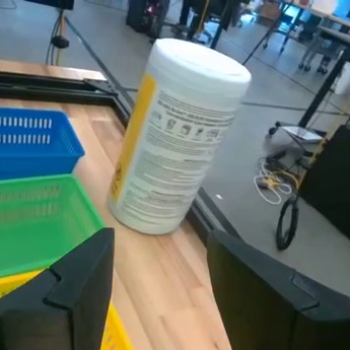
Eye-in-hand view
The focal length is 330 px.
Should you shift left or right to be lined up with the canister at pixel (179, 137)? Right.
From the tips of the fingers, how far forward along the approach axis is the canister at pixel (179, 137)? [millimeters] 233 mm.
